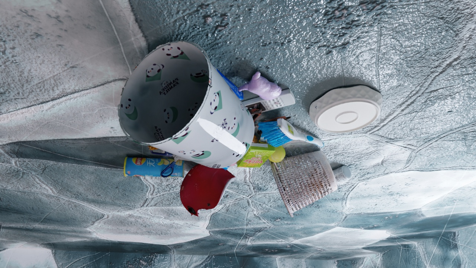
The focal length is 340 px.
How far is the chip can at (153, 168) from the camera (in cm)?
123.8
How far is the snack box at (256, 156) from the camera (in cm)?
114.7
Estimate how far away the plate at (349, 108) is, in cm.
98.4
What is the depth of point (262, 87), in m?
0.859
